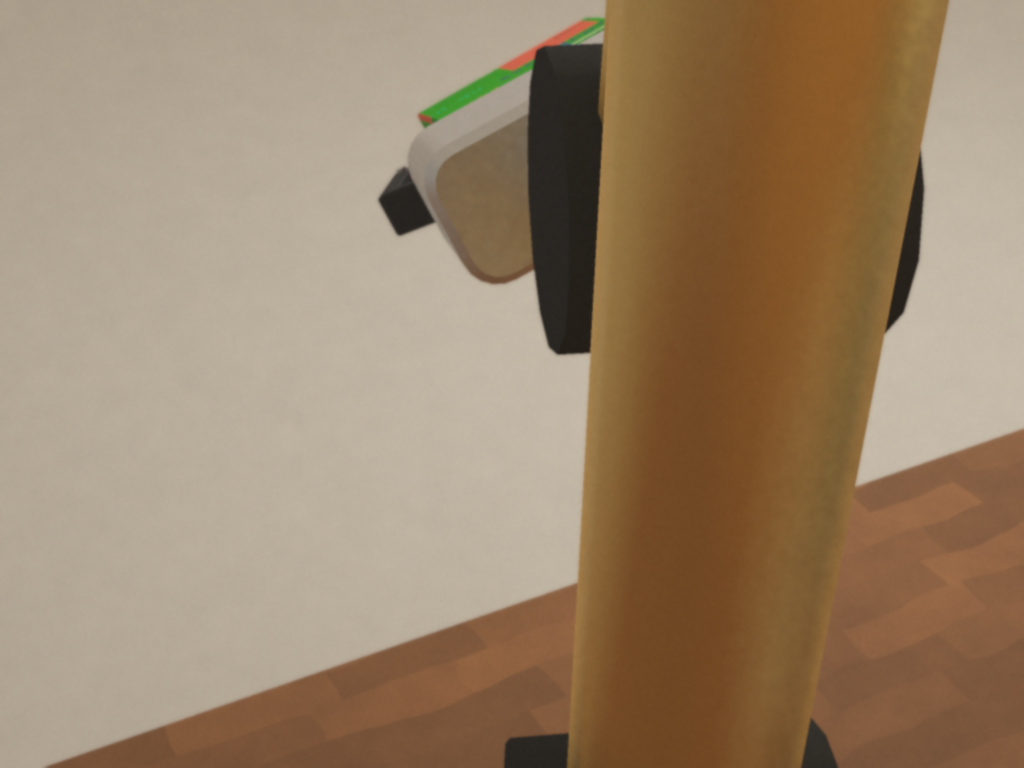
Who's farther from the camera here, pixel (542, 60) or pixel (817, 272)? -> pixel (542, 60)
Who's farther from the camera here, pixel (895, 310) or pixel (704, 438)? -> pixel (895, 310)
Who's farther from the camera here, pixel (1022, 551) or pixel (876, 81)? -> pixel (1022, 551)
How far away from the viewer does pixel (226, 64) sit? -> 2999 mm
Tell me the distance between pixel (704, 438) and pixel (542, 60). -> 144 mm
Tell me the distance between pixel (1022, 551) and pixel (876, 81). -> 581 mm
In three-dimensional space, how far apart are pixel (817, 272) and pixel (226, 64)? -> 2792 mm
